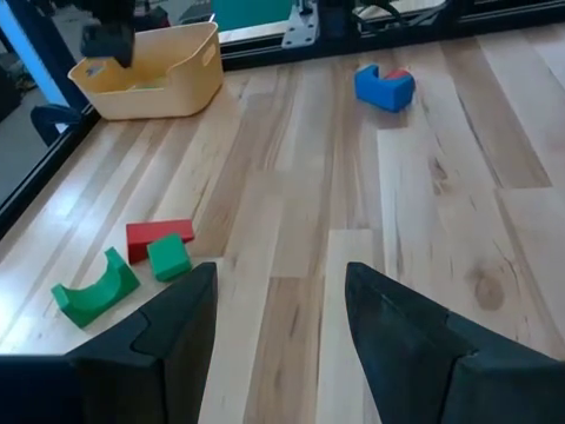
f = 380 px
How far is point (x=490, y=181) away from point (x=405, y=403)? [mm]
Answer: Just about 307 mm.
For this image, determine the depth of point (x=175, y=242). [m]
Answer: Maybe 0.321 m.
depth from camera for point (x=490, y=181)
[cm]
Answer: Depth: 33.7 cm.
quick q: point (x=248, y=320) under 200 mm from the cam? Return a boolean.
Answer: False
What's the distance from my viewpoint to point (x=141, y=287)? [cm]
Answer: Looks like 31.9 cm.
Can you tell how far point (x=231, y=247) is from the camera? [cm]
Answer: Approximately 33.4 cm.
